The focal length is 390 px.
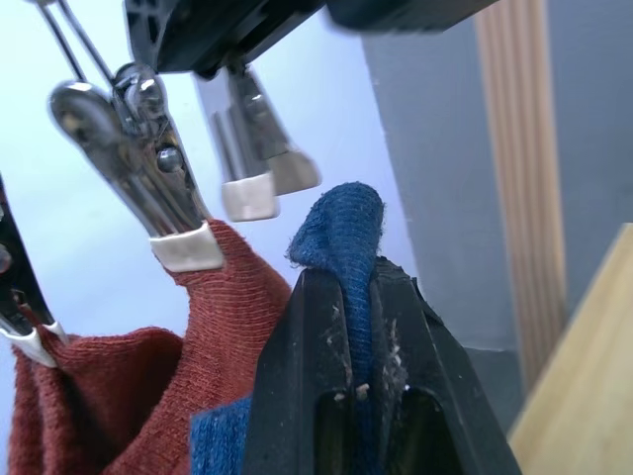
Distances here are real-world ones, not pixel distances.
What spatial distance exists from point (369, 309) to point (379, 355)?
10 millimetres

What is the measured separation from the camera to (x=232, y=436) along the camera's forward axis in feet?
0.255

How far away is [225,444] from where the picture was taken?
0.078m

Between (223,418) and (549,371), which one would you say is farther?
(549,371)

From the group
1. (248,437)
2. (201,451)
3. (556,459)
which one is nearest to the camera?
(248,437)

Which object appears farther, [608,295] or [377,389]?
[608,295]

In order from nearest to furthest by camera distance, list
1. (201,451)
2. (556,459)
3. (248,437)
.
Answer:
1. (248,437)
2. (201,451)
3. (556,459)

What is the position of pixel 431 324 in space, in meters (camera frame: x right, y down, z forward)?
(0.021, 0.016, 0.069)

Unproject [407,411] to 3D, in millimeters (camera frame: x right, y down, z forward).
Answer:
(14, 27, 59)

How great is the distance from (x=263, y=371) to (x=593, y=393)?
0.246 meters

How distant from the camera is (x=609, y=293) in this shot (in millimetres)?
281

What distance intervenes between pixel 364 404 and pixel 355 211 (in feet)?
0.136

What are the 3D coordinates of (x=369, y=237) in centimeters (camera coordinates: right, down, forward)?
(1.2, 0.0, 8.7)

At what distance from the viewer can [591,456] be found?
21.0cm

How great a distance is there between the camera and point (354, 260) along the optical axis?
0.081 m

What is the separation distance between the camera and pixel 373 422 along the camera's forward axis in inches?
2.60

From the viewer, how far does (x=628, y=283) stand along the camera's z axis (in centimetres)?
28.4

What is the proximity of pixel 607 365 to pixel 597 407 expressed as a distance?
2.8 cm

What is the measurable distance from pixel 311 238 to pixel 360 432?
1.63 inches

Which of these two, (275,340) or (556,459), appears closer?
(275,340)

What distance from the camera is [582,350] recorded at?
24.7 centimetres

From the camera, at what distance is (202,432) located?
8.0 cm
